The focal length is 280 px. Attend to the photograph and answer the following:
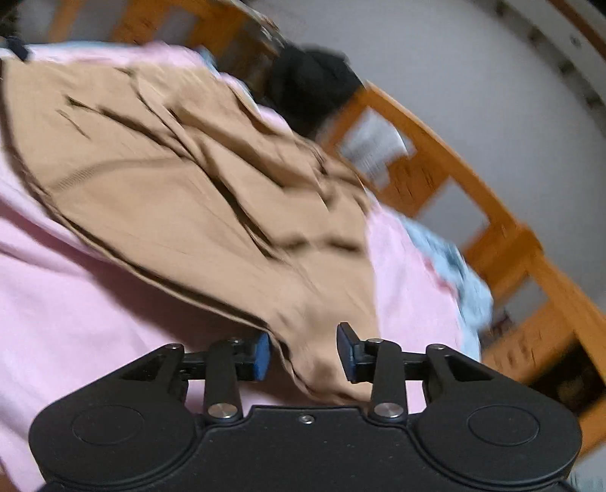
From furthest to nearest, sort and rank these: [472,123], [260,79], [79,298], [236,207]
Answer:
[472,123] > [260,79] > [236,207] > [79,298]

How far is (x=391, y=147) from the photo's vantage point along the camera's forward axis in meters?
1.006

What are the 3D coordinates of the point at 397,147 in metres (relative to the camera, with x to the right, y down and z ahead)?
(0.351, -0.432, 0.999)

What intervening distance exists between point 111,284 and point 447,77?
2.529 metres

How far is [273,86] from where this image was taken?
3.099ft

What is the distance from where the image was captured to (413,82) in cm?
186.4

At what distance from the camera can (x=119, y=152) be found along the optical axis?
0.210m

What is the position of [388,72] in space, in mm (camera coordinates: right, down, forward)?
(676, -1551, 1907)

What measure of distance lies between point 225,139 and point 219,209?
0.482 feet

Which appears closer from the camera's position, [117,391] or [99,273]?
[117,391]

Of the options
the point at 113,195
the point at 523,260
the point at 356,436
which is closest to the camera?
the point at 356,436

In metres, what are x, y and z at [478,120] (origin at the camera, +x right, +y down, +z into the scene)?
(1.382, -1.114, 1.770)

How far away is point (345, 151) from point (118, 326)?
3.485ft

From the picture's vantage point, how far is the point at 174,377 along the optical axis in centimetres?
6.9

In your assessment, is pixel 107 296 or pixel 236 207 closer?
pixel 107 296

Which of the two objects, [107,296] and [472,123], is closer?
[107,296]

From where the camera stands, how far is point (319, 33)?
1.969 meters

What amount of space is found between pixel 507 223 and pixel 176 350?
74.9 centimetres

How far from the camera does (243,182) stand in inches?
11.77

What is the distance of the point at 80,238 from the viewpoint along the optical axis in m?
0.138

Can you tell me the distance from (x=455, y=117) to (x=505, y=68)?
2.389ft

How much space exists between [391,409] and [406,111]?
2.328ft

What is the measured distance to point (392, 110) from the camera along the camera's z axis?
0.605 meters
